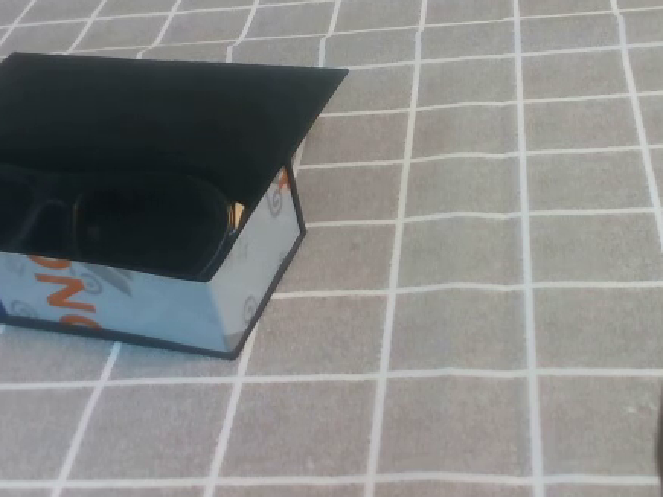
What depth does the camera see the spot at <58, 212> at?
Depth: 33.7 cm.
Determine whether the spot at <550, 387> is positioned farther from the camera than the case at pixel <131, 110>. Reply YES or NO.
NO.
What's the distance from my viewpoint to the spot at <532, 217>?
Depth: 34.5 cm.
What's the z-distance of the spot at <291, 377> from the camera?
The depth is 30.6 cm.
Given 10 cm, is the spot at <392, 368> nearer the camera than that? Reply YES or NO.
NO.
Under 50 cm from the camera, the spot at <532, 288>? Reply YES or NO.
YES.
How far off is the spot at <575, 232> from whoever took this picture?
It's about 33.5 cm away.
Roughly how far is the spot at <532, 217> from the case at pixel <131, 110> in the actual scene?
Best guess: 16.5 cm.
